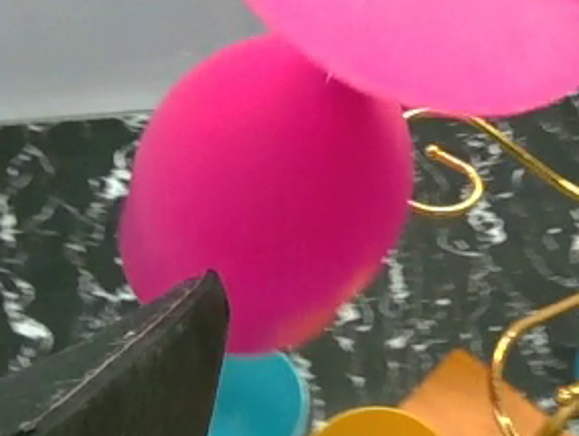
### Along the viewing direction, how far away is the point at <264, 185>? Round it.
Estimated at 18 centimeters.

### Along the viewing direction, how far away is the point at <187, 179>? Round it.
Estimated at 20 centimeters.

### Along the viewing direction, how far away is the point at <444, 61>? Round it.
Estimated at 11 centimeters.

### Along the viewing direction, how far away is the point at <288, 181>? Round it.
Estimated at 18 centimeters.

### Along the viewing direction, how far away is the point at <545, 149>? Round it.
Estimated at 77 centimeters.

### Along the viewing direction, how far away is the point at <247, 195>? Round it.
Estimated at 19 centimeters.

